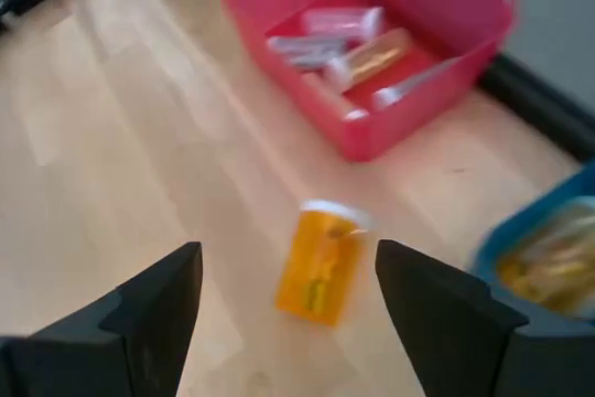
Input: Does the orange bottle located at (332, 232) appear to the left or to the right of the red bin located at (456, 28) in the frame?
[A] left [B] right
Output: A
Input: Approaching the red bin located at (456, 28): gripper up or down in frame?
[A] up [B] down
Output: A
Input: To head to the red bin located at (456, 28), should the orange bottle move down or up in the image?
[A] down [B] up
Output: B
